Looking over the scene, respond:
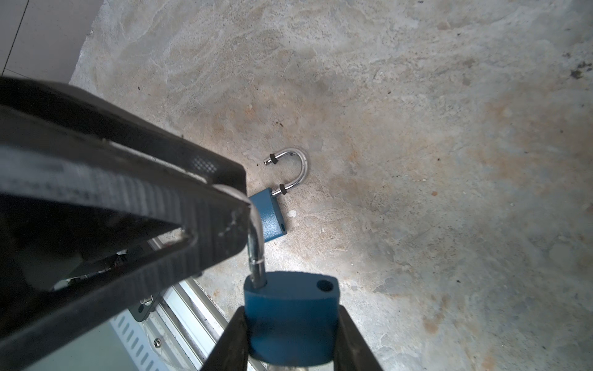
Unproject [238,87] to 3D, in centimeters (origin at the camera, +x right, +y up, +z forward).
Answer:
(-5.2, 11.5, 22.6)

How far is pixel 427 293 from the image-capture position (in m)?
0.162

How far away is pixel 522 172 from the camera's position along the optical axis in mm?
145

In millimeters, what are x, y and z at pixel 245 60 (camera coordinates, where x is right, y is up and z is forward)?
(-44, 140, 224)

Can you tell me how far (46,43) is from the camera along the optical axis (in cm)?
33.8

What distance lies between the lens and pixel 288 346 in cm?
7.9

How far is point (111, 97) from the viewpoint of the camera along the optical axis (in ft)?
0.970

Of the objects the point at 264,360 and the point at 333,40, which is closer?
the point at 264,360

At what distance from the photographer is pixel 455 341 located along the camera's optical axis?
0.155m

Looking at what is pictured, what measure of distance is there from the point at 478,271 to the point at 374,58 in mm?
178

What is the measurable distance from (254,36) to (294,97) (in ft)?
0.270

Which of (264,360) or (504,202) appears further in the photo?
(504,202)

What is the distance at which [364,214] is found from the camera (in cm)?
17.9

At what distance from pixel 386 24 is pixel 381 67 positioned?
3.4 centimetres

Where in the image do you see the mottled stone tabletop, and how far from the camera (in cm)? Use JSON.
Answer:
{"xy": [417, 161], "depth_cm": 16.7}

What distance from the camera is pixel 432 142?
164 mm

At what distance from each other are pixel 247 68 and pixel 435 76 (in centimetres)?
17.5

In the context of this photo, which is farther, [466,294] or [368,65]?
[368,65]
